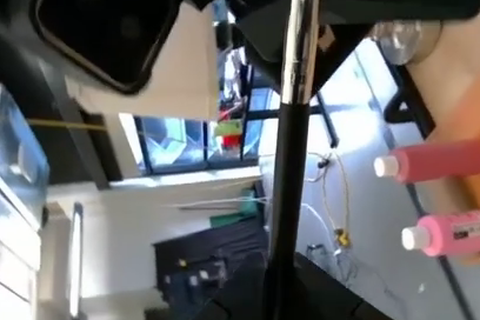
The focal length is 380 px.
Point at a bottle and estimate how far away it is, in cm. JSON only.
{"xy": [472, 232], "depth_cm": 44.9}
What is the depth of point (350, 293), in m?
0.078
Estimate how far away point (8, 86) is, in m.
3.604
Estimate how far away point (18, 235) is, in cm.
347.2
